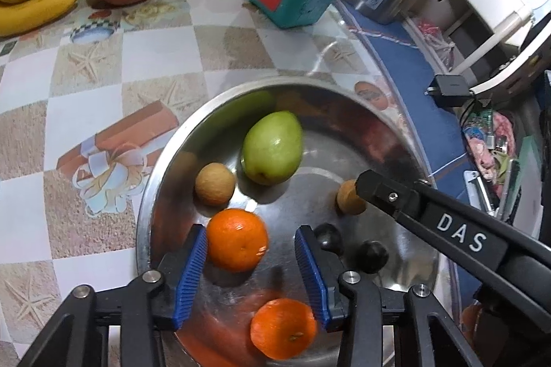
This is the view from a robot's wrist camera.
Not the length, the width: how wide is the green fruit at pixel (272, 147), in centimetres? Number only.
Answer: 3.8
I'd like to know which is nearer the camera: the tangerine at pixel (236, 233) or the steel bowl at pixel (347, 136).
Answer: tangerine
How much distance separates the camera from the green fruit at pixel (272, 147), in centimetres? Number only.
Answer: 14.3
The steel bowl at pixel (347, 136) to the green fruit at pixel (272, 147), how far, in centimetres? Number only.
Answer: 8.8
